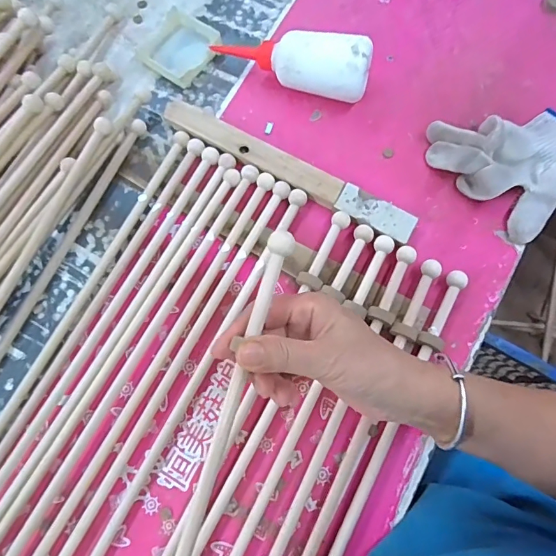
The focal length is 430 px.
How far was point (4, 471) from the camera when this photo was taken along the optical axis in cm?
39.3

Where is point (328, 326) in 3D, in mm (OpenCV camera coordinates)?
(35, 34, 298)

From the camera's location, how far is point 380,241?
42.5cm

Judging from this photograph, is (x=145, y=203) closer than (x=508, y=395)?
No

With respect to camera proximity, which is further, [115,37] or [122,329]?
[115,37]

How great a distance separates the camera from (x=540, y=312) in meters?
1.013

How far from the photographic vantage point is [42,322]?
432 millimetres

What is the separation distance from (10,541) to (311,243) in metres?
0.389

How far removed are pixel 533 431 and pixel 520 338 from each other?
32.43 inches

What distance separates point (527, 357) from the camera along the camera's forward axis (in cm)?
63.7

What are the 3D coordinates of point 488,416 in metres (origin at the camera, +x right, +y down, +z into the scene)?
(0.142, 0.094, 0.289)

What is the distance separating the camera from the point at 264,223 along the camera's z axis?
0.446m

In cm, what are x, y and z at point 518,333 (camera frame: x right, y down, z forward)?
(56.4, 13.1, 100.6)

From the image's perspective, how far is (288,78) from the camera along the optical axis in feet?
1.492

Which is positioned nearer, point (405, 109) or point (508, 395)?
point (508, 395)

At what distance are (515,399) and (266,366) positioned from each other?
17.3cm

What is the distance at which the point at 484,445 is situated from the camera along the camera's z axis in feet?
0.974

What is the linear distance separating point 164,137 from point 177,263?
0.491 feet

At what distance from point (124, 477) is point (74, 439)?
6.0 centimetres

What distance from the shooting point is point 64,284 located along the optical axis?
44.2cm

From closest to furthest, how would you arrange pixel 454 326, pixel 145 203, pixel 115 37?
pixel 454 326 → pixel 145 203 → pixel 115 37

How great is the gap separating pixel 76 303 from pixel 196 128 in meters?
0.221

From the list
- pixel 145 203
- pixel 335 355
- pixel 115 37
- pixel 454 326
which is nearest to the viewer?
pixel 335 355
